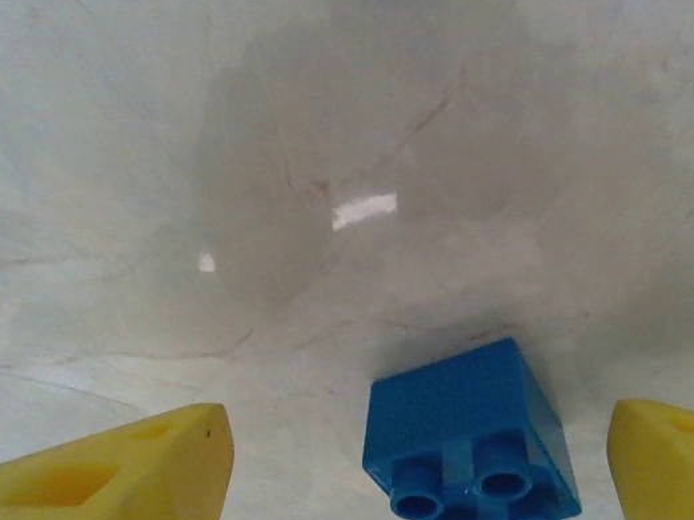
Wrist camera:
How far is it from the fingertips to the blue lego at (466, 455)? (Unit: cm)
1.0 centimeters

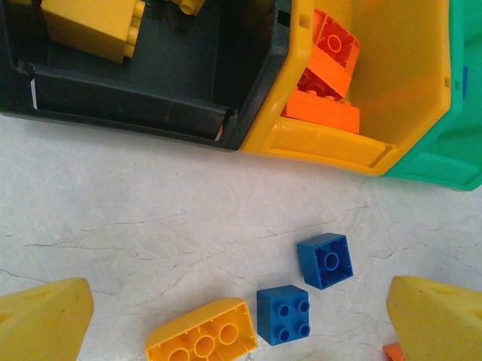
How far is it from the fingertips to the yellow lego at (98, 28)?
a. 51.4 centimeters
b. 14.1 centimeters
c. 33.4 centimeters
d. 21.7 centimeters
b. 14.1 centimeters

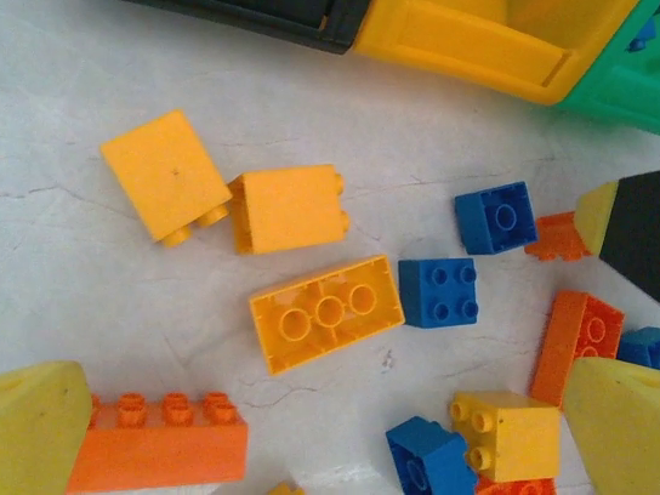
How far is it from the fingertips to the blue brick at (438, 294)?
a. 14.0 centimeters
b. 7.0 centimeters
a. 14.0 centimeters

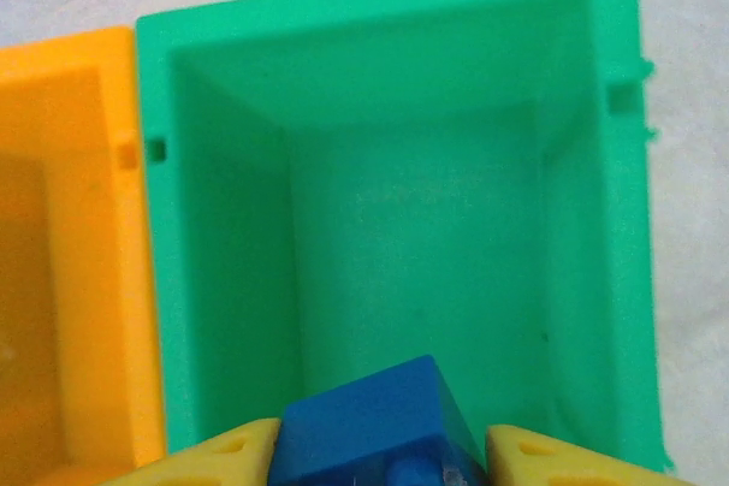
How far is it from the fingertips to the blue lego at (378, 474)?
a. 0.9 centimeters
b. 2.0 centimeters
b. 2.0 centimeters

